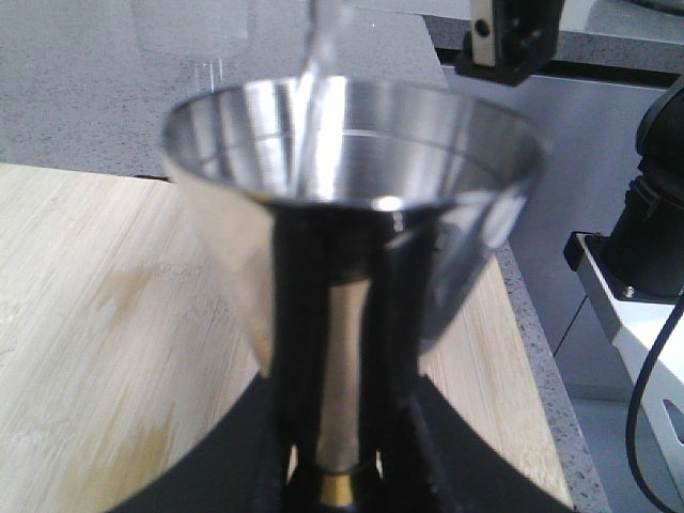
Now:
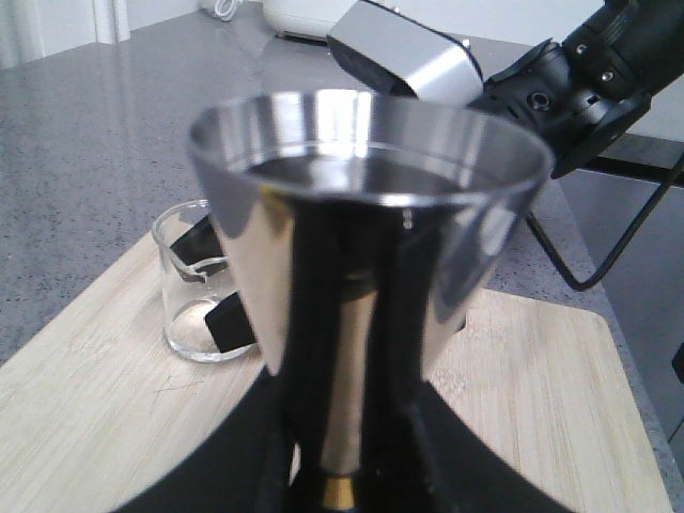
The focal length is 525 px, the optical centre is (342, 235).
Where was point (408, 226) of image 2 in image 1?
moved
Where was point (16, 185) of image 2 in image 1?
out of view
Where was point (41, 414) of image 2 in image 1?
out of view
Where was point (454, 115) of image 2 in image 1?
moved
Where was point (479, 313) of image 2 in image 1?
hidden
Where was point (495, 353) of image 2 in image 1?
hidden
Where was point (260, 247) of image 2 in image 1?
moved
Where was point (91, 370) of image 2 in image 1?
out of view
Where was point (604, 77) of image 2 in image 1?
out of view
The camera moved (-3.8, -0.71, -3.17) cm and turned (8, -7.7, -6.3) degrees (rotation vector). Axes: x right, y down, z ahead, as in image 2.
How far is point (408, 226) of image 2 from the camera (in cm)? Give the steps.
In image 1: it moved, so can't triangulate
Depth by eye: about 6.5 cm
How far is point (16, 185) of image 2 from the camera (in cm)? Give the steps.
In image 1: out of view, so can't triangulate
Depth by eye: about 39.2 cm
